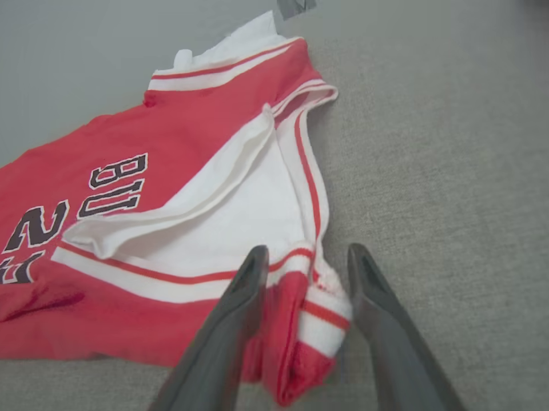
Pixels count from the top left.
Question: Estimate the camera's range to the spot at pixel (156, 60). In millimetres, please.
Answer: 676 mm

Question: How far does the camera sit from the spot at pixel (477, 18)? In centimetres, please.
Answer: 17.1 cm

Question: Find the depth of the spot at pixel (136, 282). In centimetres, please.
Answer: 15.1 cm

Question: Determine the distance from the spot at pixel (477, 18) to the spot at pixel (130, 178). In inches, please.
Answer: 10.3 in

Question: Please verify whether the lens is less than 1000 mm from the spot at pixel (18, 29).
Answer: yes

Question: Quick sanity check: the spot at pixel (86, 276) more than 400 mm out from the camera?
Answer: no

